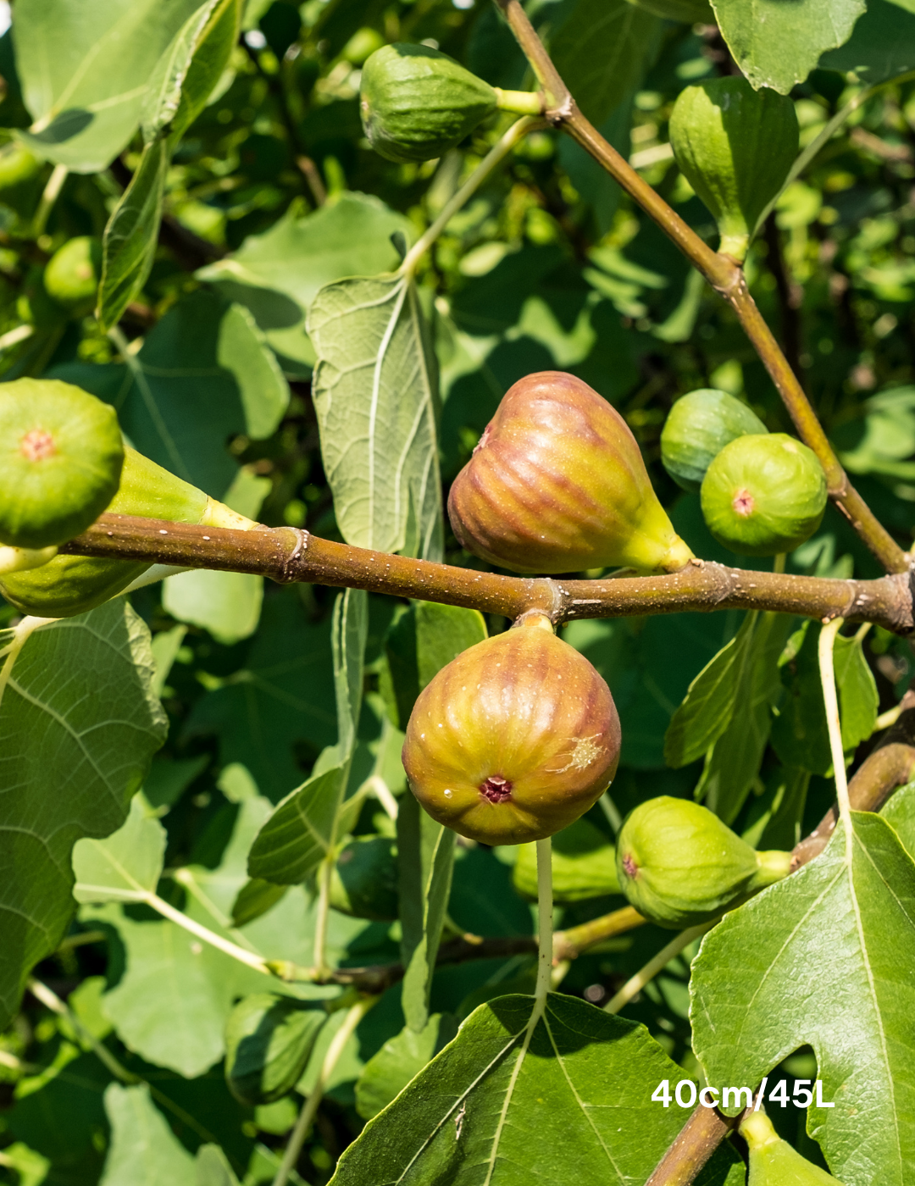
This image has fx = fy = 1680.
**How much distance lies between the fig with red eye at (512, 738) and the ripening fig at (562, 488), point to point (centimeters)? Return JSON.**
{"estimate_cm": 6.7}

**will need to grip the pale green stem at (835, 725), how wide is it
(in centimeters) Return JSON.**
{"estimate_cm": 0.3}

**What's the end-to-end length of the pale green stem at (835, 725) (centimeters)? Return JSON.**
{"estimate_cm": 5.7}

